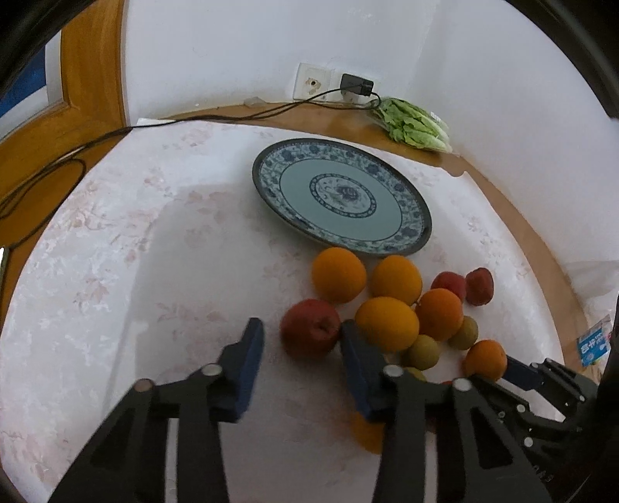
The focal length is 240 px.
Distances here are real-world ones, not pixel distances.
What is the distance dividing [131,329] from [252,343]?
77 millimetres

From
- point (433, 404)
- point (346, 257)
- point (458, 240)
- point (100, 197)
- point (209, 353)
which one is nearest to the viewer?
point (433, 404)

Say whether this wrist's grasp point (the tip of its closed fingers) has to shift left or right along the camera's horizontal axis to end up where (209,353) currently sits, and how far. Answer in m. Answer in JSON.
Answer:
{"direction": "left", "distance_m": 0.048}

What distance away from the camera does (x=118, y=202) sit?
0.528 ft

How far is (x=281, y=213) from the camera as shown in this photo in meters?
0.16

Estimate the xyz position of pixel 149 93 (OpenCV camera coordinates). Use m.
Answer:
(-0.237, -0.271, 0.246)

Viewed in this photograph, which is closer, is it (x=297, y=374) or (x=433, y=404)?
(x=433, y=404)

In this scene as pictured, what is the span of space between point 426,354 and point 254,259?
0.12m

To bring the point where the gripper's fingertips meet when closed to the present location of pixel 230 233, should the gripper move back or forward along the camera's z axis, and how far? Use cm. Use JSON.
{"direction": "forward", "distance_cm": 3.4}

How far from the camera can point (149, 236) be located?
0.485ft

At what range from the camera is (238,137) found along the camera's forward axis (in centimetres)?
26.6

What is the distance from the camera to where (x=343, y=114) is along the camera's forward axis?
0.42 meters

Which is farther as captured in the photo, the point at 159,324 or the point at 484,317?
the point at 484,317

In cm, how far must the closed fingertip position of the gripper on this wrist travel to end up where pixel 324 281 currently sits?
2.9

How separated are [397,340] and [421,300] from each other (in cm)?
4.0

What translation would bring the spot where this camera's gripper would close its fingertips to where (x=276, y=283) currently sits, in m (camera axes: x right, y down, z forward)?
(-0.014, -0.023, 0.018)

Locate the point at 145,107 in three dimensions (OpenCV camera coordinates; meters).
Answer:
(-0.249, -0.253, 0.258)

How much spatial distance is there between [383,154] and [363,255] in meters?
0.24

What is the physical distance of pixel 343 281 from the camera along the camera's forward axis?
132 mm

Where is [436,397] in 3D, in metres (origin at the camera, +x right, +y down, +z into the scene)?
(0.047, 0.045, 0.062)

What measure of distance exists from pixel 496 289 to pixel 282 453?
258 millimetres

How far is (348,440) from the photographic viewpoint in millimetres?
99

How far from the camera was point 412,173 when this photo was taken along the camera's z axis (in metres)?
0.30

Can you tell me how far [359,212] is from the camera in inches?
8.04

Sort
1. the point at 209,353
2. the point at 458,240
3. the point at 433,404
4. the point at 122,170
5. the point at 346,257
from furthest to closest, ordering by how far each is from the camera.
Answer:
the point at 458,240
the point at 122,170
the point at 346,257
the point at 209,353
the point at 433,404

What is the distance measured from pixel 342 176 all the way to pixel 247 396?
0.22 metres
